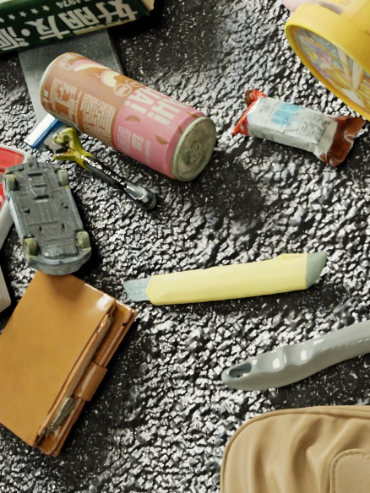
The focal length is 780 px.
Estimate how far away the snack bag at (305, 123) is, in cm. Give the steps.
Opposite edges: (244, 109), (353, 144)
Physical size across the line of sight ~ 8.7 cm
Size in pixels = sqrt((353 - 244)**2 + (144 - 109)**2) = 114 px
Distance from the camera = focal length * physical size / size in pixels = 780 * 8.7 / 114 = 59.5 cm
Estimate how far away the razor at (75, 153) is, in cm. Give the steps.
Opposite edges: (33, 128), (157, 201)
Physical size across the line of sight ~ 12.4 cm
Size in pixels = sqrt((157 - 33)**2 + (201 - 128)**2) = 144 px
Distance from the camera = focal length * physical size / size in pixels = 780 * 12.4 / 144 = 67.2 cm
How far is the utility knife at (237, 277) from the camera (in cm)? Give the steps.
Opposite edges: (127, 295), (324, 267)
Physical size across the line of sight ~ 15.1 cm
Size in pixels = sqrt((324 - 127)**2 + (295 - 267)**2) = 199 px
Distance from the camera = focal length * physical size / size in pixels = 780 * 15.1 / 199 = 59.2 cm
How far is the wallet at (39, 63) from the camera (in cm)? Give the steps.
Opposite edges: (27, 87), (120, 60)
Physical size across the line of sight ~ 9.0 cm
Size in pixels = sqrt((120 - 27)**2 + (87 - 60)**2) = 97 px
Distance from the camera = focal length * physical size / size in pixels = 780 * 9.0 / 97 = 72.4 cm
